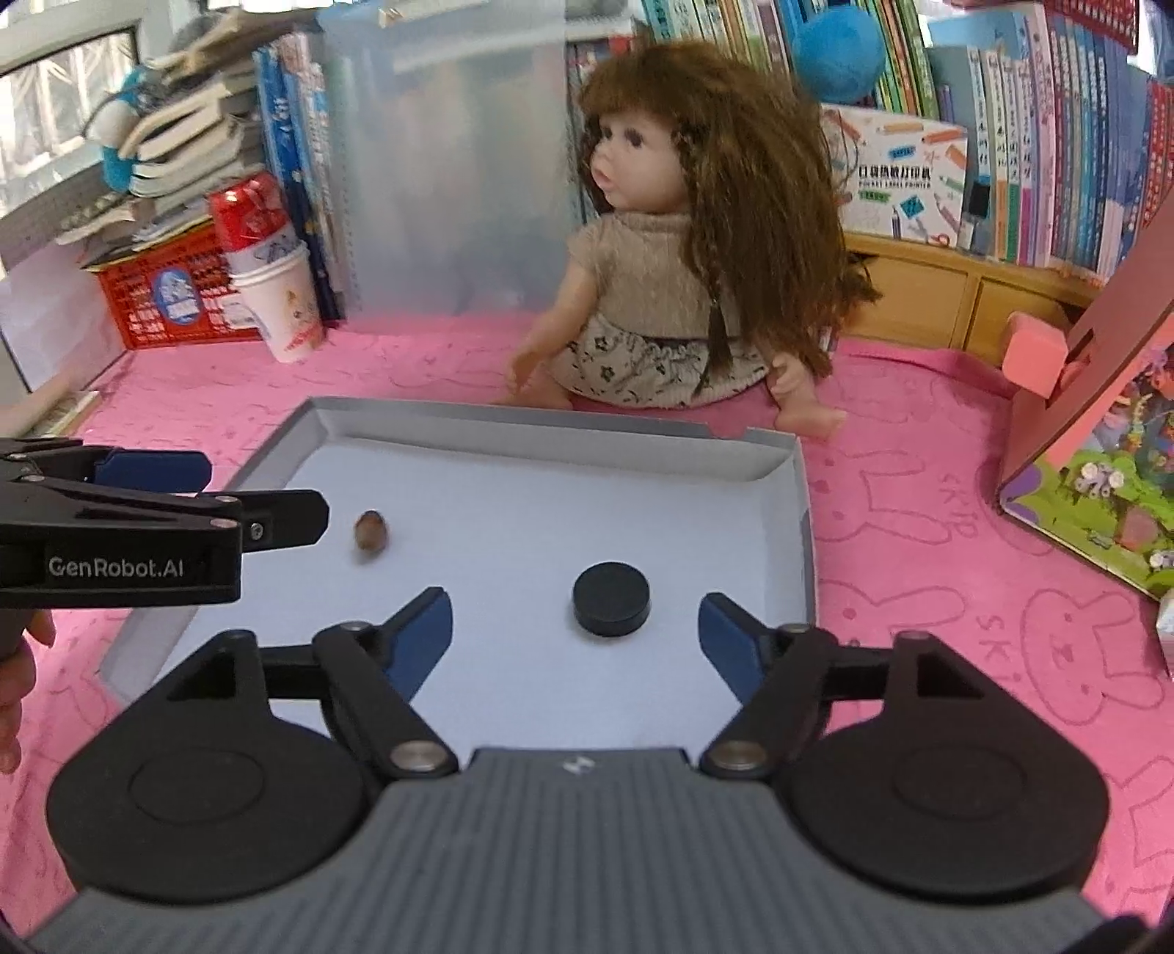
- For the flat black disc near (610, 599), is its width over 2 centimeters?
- Yes.
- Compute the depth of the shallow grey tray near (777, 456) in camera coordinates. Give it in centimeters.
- 27.0 centimeters.
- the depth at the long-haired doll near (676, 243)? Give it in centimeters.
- 29.8 centimeters.
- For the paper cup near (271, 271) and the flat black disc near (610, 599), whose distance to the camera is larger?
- The paper cup.
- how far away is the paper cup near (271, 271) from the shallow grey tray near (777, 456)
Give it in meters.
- 0.418 meters.
